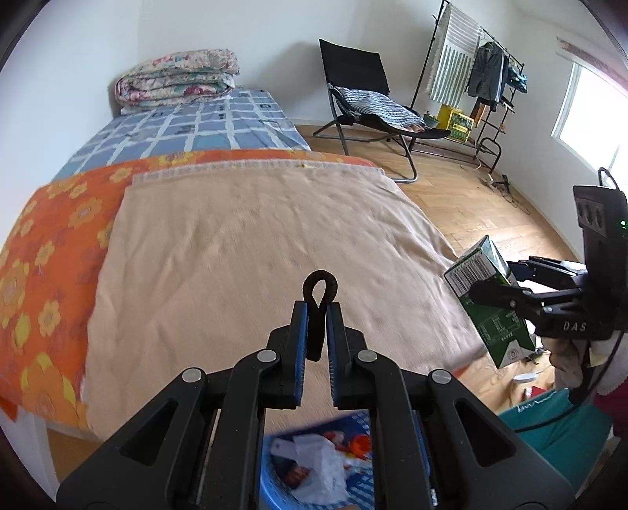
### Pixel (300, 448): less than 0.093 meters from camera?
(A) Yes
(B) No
(B) No

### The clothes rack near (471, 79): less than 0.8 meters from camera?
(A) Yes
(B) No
(B) No

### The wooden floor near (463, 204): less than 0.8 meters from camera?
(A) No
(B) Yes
(A) No

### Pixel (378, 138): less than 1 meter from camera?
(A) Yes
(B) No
(B) No

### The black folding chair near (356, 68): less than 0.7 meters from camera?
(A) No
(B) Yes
(A) No

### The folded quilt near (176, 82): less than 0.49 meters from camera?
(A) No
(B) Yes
(A) No

